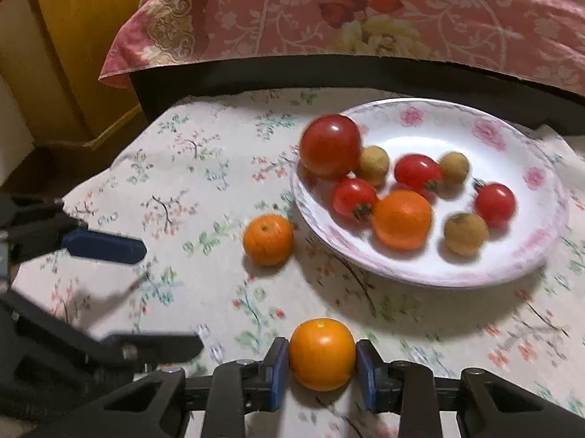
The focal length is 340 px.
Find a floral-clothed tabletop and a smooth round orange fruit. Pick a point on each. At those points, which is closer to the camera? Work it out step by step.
Floral-clothed tabletop: pixel (181, 171), depth ≈ 28.7 cm
Smooth round orange fruit: pixel (322, 354), depth ≈ 13.2 cm
Comparison: 13.2 < 28.7
Closer to the camera: smooth round orange fruit
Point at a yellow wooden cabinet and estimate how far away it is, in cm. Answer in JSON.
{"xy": [68, 44], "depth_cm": 47.3}
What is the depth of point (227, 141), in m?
0.311
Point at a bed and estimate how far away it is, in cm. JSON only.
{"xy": [409, 12], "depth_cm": 23.5}
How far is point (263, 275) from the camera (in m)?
0.211
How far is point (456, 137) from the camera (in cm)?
24.8
